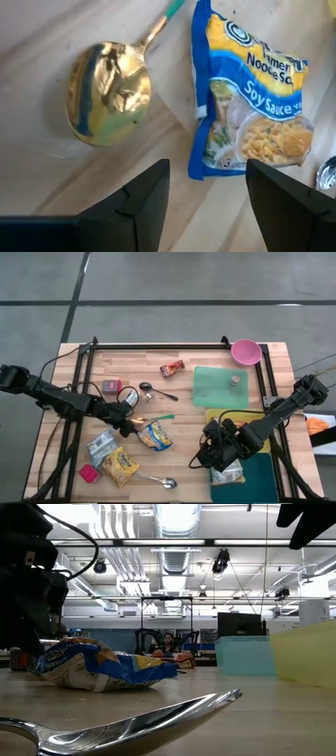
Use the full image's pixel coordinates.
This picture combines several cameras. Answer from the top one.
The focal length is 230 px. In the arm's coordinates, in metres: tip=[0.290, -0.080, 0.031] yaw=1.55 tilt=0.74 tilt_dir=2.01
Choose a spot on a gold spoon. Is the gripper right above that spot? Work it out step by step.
Gold spoon: at (107, 91)
Where the gripper would land: (160, 155)
Offset right in the picture ~ -0.041 m
Offset up in the picture ~ 0.036 m
Picture right, in the arm's axes = (cos(yaw), sin(yaw)) = (cos(1.55), sin(1.55)) = (0.021, 1.000)
Picture up, in the arm's axes = (-sin(yaw), cos(yaw)) = (-1.000, 0.021)
Move = offset right * picture right + offset up * picture up = -0.041 * (0.021, 1.000) + 0.036 * (-1.000, 0.021) = (-0.037, -0.040) m
Target = tip + move = (0.290, -0.080) + (-0.037, -0.040) = (0.253, -0.120) m
Length of the move = sqrt((-0.037)**2 + (-0.040)**2) = 0.054 m
Lined up (within 0.02 m)? 0.054 >= 0.02, so no
